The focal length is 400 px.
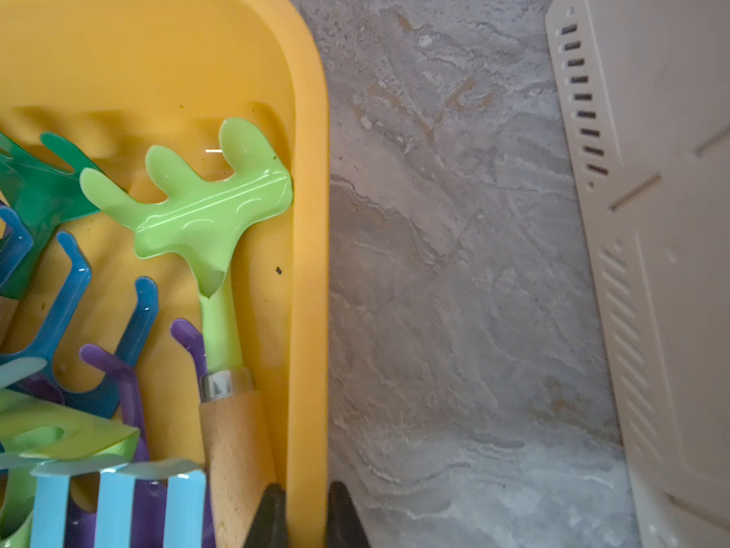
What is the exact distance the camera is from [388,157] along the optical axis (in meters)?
0.164

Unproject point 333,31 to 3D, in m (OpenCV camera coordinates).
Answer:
(-0.015, -0.100, 0.177)

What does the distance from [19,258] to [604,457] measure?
0.223 meters

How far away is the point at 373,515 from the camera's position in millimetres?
139

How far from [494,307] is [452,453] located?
0.165 ft

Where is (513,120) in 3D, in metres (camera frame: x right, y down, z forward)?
(0.056, -0.055, 0.164)

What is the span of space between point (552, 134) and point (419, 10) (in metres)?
0.074

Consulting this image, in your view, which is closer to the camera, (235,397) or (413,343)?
(235,397)

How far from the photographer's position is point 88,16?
0.352 feet

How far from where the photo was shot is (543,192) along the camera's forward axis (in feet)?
0.519

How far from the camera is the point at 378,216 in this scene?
16.0 cm

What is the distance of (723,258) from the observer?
0.334 ft

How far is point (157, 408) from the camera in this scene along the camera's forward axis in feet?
0.467

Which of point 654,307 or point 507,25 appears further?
point 507,25

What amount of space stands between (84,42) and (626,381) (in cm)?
19.9

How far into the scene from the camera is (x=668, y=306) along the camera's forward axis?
120mm

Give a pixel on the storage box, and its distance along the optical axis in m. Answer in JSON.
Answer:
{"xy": [309, 176], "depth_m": 0.087}
